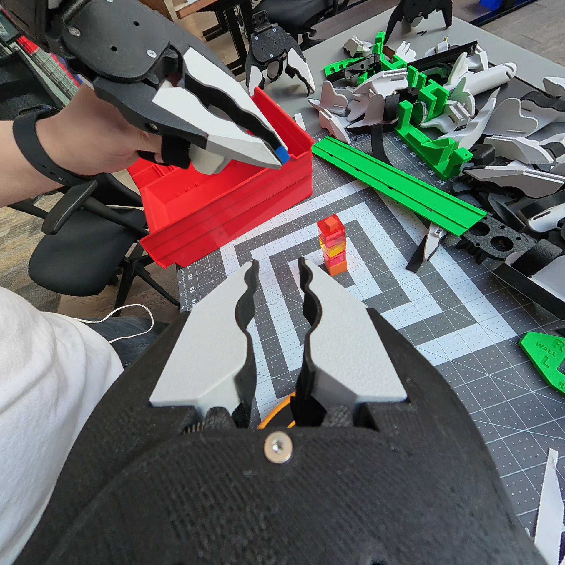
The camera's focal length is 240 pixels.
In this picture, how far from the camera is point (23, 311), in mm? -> Looks like 230mm.
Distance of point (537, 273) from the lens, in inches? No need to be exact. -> Approximately 10in.
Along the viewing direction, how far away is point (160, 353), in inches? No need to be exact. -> 3in from the camera.
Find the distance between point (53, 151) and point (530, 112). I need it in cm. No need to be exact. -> ~63cm
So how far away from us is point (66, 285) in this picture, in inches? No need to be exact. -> 39in or so.
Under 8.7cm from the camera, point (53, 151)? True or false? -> False
